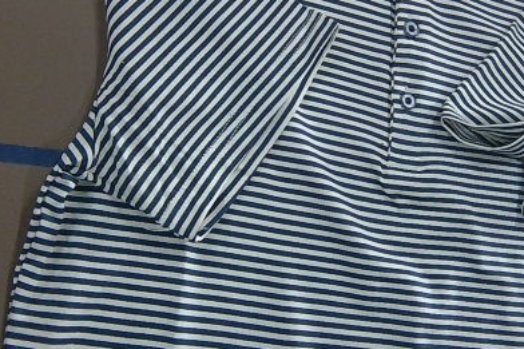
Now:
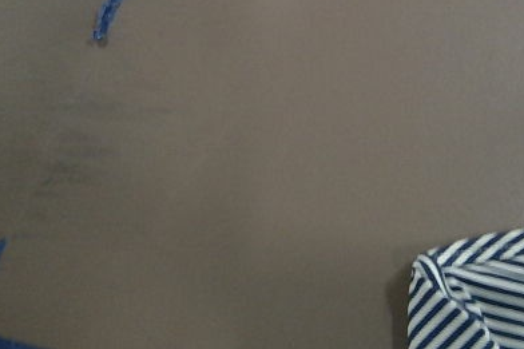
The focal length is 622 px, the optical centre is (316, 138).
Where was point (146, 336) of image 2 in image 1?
out of view
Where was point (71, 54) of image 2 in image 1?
out of view
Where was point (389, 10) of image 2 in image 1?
out of view
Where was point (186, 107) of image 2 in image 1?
out of view
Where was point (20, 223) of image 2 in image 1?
out of view
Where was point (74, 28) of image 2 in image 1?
out of view
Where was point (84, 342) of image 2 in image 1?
out of view
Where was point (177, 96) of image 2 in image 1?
out of view
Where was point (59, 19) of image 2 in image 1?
out of view
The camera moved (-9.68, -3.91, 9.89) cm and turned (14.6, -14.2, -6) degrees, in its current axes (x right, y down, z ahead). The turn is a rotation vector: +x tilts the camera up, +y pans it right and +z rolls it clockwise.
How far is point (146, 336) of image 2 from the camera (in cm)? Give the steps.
Match in image 1: out of view, so can't triangulate
Depth by eye ≈ 26.0 cm
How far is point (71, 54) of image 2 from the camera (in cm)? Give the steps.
Match in image 1: out of view, so can't triangulate
Depth by eye ≈ 31.0 cm
